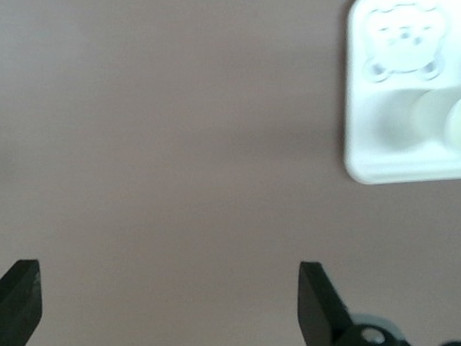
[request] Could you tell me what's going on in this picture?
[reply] A robot gripper's two black fingers are over a plain brownish-grey surface, with part of a white tray showing in the upper right corner.
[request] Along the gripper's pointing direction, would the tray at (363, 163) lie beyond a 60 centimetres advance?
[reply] No.
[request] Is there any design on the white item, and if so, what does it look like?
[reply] Yes, it has a raised outline of a cute animal face, rather like a bear.
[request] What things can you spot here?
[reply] White tray, black gripper fingers, plain tabletop
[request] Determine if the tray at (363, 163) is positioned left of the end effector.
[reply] No.
